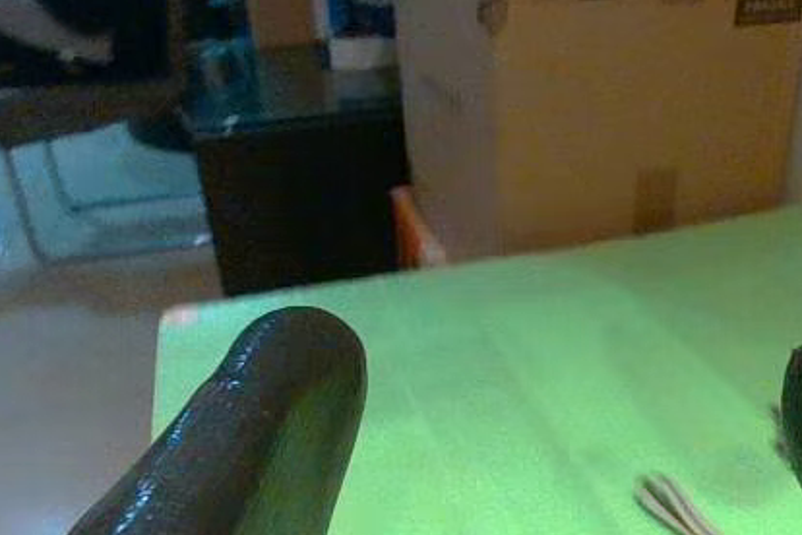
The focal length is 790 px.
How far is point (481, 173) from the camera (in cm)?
72.1
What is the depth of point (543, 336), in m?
0.56
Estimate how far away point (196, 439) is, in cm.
6.9
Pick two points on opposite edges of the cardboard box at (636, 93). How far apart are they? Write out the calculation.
True size ≈ 42.1 cm
Edge pixels: (404, 95), (795, 92)
Size in the image = sqrt((795 - 404)^2 + (95 - 92)^2) = 391 px
